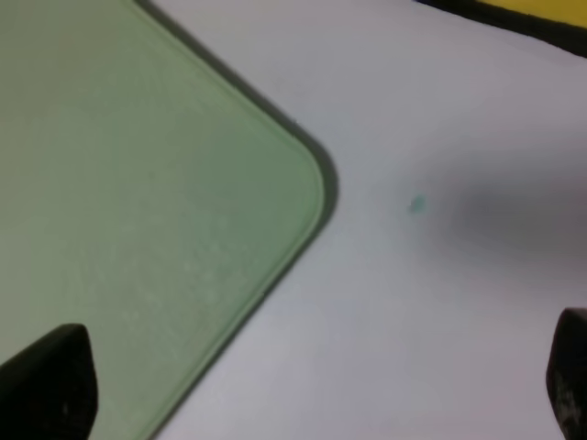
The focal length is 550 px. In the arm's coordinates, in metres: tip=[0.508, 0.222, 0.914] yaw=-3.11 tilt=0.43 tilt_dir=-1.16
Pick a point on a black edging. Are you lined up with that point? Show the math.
Black edging: at (570, 37)
Spot straight below the gripper: (359, 273)
Offset right in the picture ≈ 0.107 m
Offset up in the picture ≈ 0.120 m
Picture right, in the arm's axes = (cos(yaw), sin(yaw)) = (cos(-3.11), sin(-3.11)) = (-1.000, -0.032)
Picture up, in the arm's axes = (-sin(yaw), cos(yaw)) = (0.032, -1.000)
Move = offset right · picture right + offset up · picture up = 0.107 · (-1.000, -0.032) + 0.120 · (0.032, -1.000) = (-0.103, -0.123) m
Goal = tip + move = (0.508, 0.222) + (-0.103, -0.123) = (0.405, 0.099) m
Length of the move = √((-0.103)² + (-0.123)²) = 0.160 m
Lined up (within 0.02 m)? 0.160 ≥ 0.02, so no
